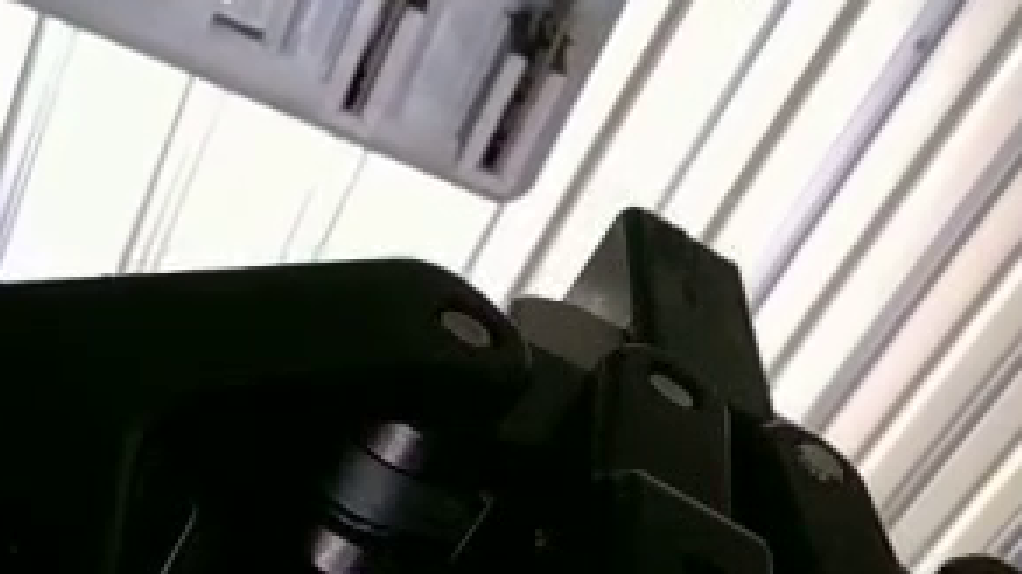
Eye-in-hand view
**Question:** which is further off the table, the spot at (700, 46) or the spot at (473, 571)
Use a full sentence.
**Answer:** Of the spot at (700, 46) and the spot at (473, 571), the spot at (473, 571) is higher.

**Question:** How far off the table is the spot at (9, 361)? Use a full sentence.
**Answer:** The spot at (9, 361) is 10.4 inches above the table.

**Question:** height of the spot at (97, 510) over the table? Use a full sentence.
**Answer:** Relative to the table, the height of the spot at (97, 510) is 10.8 inches.

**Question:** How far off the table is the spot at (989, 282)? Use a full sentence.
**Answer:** Relative to the table, the height of the spot at (989, 282) is 0.0 inches.

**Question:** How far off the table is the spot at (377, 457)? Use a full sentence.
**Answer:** The spot at (377, 457) is 9.9 inches above the table.

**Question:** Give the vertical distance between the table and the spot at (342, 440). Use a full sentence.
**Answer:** Measured up from the table, the spot at (342, 440) is at 9.9 inches.

